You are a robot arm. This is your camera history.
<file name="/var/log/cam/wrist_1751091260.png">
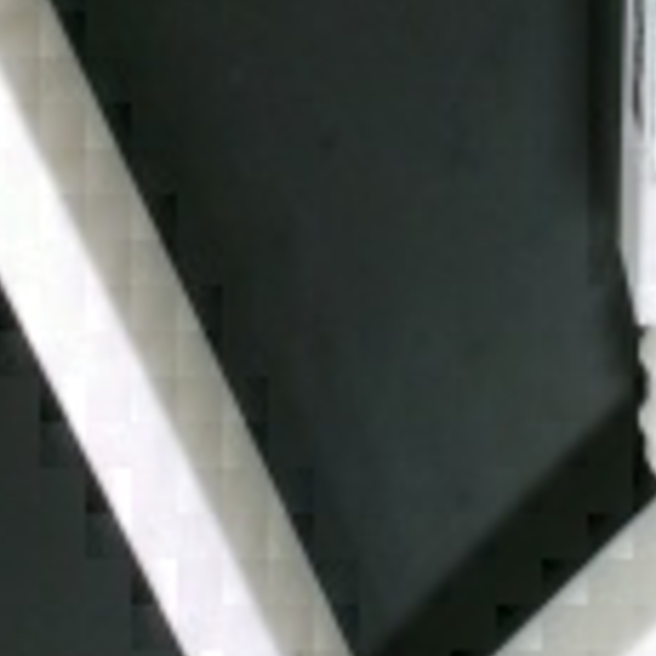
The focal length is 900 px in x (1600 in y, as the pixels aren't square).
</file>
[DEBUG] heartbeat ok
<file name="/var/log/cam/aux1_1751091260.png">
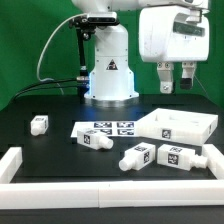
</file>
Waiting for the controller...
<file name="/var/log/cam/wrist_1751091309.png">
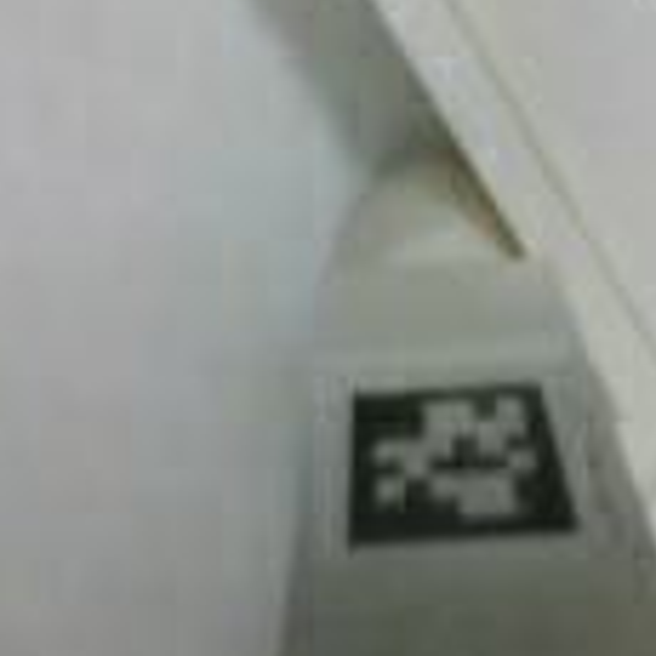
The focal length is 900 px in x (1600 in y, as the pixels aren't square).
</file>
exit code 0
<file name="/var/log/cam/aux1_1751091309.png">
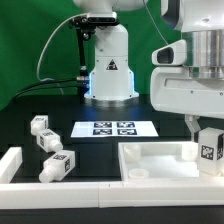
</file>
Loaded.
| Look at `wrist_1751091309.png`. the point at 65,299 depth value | 0.15 m |
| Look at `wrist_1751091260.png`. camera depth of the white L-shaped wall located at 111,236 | 0.22 m |
